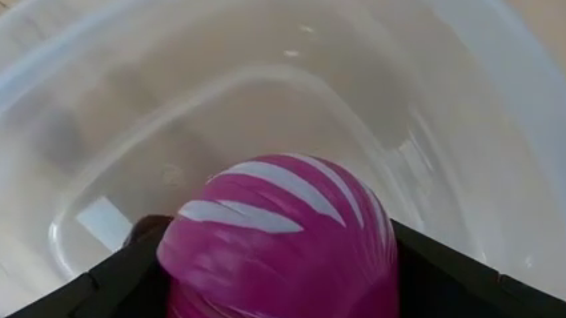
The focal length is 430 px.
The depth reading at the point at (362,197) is 8.9 centimetres.
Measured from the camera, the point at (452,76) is 12.2 centimetres away.
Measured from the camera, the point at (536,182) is 13.9 centimetres away.
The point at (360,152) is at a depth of 12.8 centimetres.
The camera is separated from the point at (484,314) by 6.8 centimetres.
